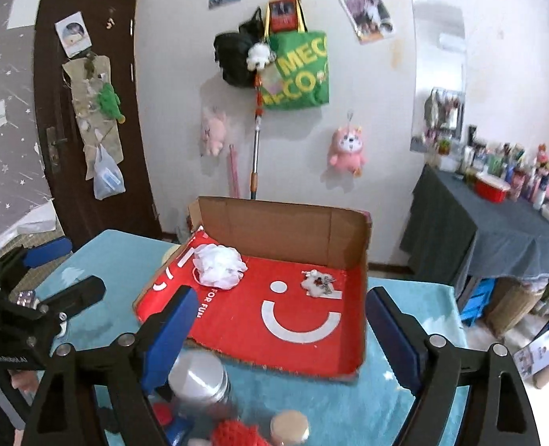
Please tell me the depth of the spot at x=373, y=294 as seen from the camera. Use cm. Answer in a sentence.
The spot at x=373, y=294 has a depth from the camera of 10.3 centimetres.

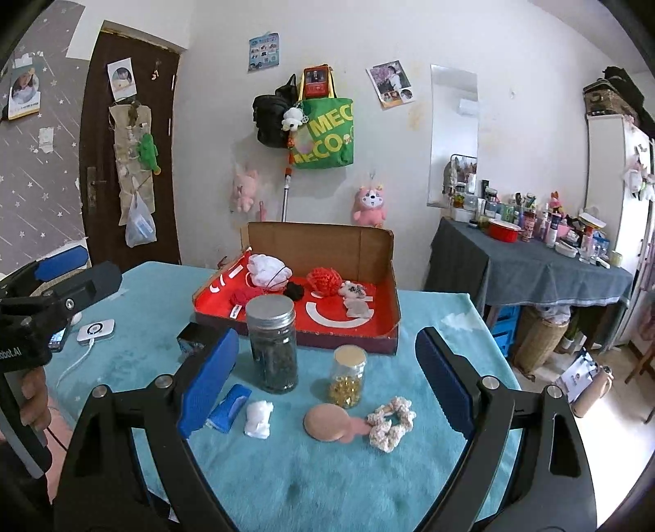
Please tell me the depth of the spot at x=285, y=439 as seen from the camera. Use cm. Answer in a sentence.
The spot at x=285, y=439 has a depth from the camera of 23.4 centimetres.

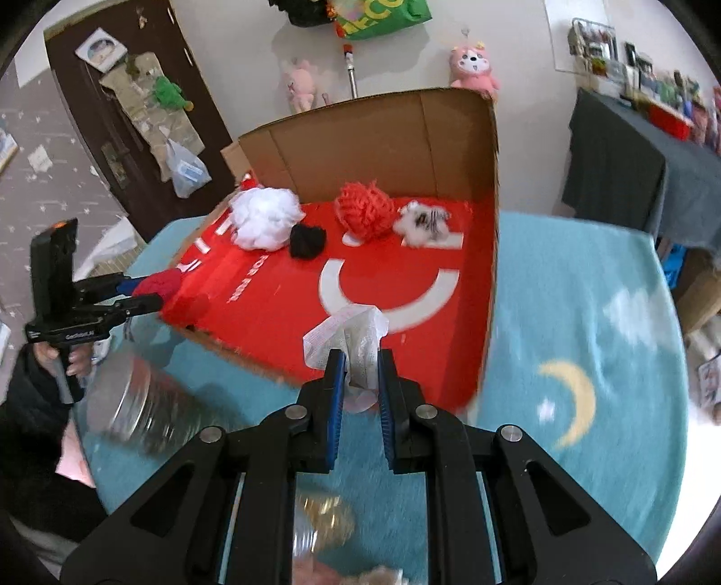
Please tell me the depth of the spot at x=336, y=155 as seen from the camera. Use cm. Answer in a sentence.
The spot at x=336, y=155 has a depth from the camera of 32.9 centimetres.

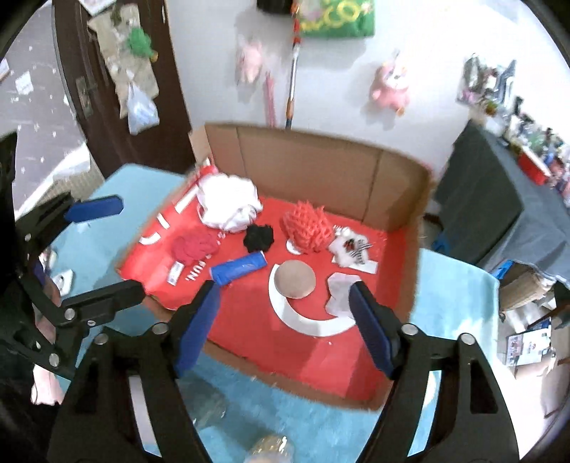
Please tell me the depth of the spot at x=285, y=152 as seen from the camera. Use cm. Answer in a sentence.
The spot at x=285, y=152 has a depth from the camera of 30.6 centimetres.

